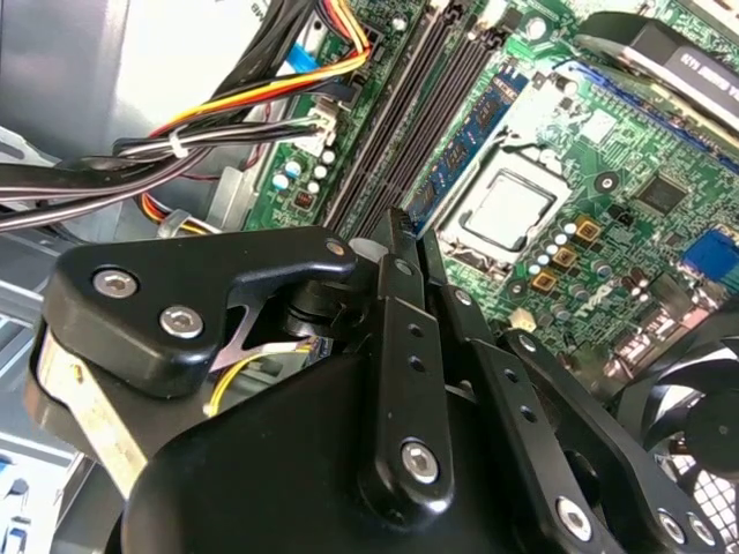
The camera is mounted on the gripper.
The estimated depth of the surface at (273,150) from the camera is twenty-three centimetres.
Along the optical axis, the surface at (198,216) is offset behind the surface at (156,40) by four centimetres.
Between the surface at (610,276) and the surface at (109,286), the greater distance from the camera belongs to the surface at (610,276).
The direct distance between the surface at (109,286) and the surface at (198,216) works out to twenty centimetres.
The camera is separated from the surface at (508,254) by twenty-five centimetres.
